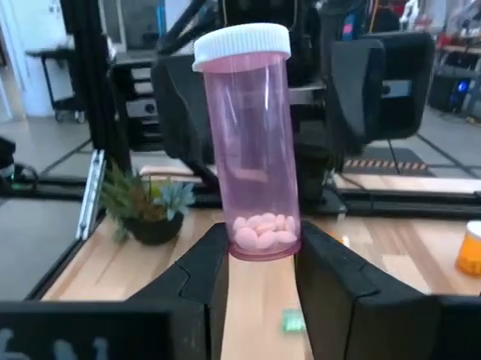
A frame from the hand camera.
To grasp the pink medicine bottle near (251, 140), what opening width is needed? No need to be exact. 2 cm
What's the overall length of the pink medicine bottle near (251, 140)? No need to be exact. 6 cm
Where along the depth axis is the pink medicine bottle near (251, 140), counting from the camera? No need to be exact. 9 cm
